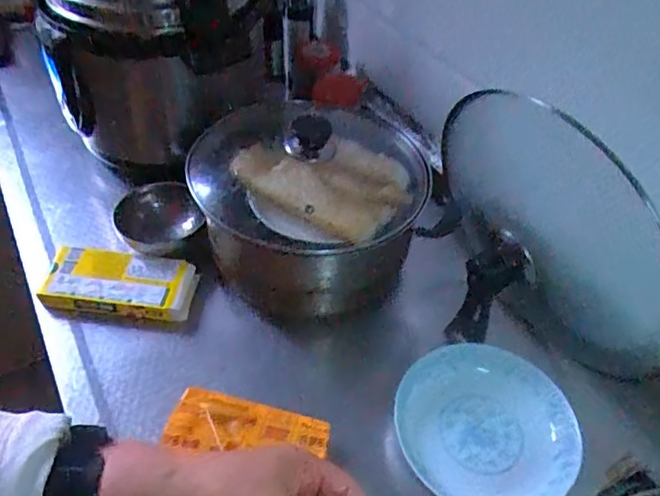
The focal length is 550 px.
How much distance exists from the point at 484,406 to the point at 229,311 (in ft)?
0.959

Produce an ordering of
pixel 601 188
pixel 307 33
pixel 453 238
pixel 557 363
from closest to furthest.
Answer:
pixel 601 188
pixel 557 363
pixel 453 238
pixel 307 33

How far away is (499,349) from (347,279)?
0.570ft

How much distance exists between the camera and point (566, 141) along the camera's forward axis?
0.481 meters

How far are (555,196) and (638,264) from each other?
0.316ft

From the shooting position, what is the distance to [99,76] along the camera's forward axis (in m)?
0.706

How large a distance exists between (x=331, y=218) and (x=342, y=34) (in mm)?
355

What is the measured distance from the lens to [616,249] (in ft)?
1.670

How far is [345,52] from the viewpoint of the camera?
2.701 feet

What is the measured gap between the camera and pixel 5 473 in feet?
0.965

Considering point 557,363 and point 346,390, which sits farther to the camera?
point 346,390

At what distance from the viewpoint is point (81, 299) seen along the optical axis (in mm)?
619

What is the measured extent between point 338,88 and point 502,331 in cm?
50.0

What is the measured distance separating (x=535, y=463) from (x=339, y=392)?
8.71 inches

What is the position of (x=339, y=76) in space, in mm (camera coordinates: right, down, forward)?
(14, -269, 861)

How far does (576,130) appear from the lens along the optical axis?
47.1 cm

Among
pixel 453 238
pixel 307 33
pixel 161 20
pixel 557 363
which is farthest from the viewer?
pixel 307 33

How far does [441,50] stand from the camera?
94.9 cm

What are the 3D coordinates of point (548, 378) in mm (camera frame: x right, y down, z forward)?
(220, 132, 553)

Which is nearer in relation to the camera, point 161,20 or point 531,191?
point 531,191

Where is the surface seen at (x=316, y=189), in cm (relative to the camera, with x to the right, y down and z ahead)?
(-1.4, -6.2, 58.3)

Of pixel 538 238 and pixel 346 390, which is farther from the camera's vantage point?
pixel 346 390

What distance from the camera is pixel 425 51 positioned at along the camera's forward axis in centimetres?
92.6
